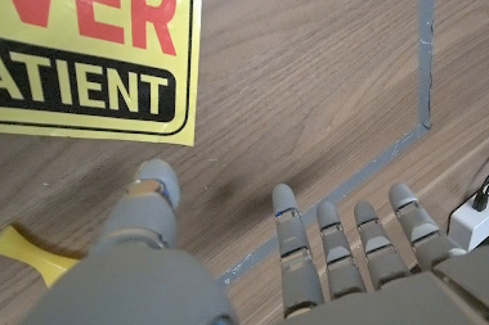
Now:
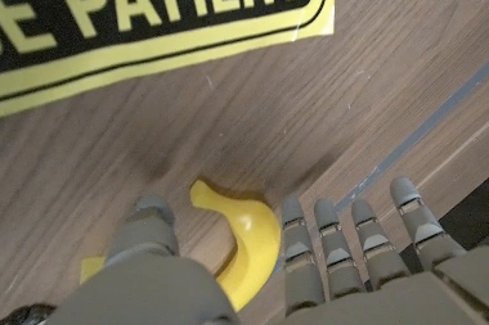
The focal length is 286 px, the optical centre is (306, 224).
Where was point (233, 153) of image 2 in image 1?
[62, 206]
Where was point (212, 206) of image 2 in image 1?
[22, 257]
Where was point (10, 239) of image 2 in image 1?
out of view
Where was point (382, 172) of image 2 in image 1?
[259, 261]
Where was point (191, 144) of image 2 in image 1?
[3, 185]
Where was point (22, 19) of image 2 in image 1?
out of view
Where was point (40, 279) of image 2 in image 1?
out of view
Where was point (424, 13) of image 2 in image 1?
[271, 125]
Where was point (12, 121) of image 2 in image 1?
out of view
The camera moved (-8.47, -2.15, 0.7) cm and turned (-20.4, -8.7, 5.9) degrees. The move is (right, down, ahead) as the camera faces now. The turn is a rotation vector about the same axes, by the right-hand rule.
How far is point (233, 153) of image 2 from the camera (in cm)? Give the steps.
Same point in image 1: (62, 206)
Lens distortion: small, but non-square pixels can throw off triangulation
Estimated depth ≈ 18.7 cm
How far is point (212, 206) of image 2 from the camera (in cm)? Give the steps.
Same point in image 1: (22, 257)
Lens distortion: small
Corrected for the turn = (22, 257) rotated by (20.4, 8.7, -5.9) degrees = (95, 180)
Parallax in x = 95 - 212 = -117 px
Pixels from centre = 95 - 306 = -211 px
Depth = (focal length × move right - pixels from centre × move ahead) / parallax = (286 × (-8.47) - (-211) × 0.7) / (-117) = (-2422.42 - (-147.7)) / (-117) = -2274.72 / (-117) = 19.4 cm
